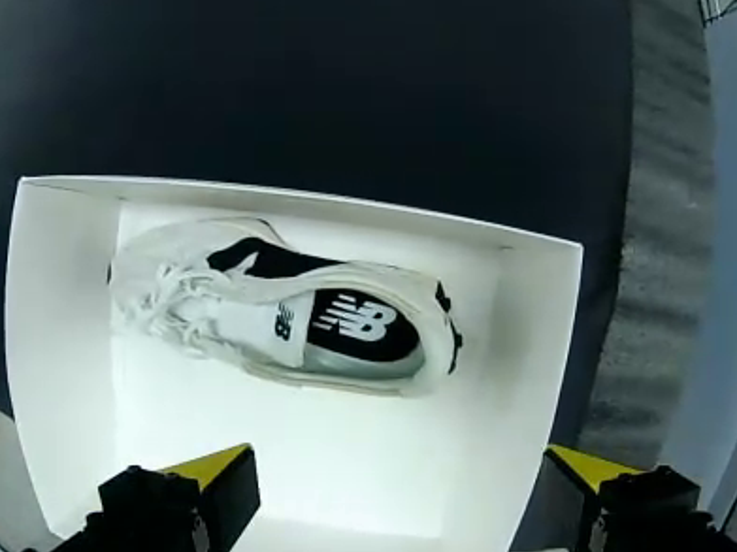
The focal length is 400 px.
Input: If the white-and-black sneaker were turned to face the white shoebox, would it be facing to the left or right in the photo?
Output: left
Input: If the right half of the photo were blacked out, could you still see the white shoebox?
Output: yes
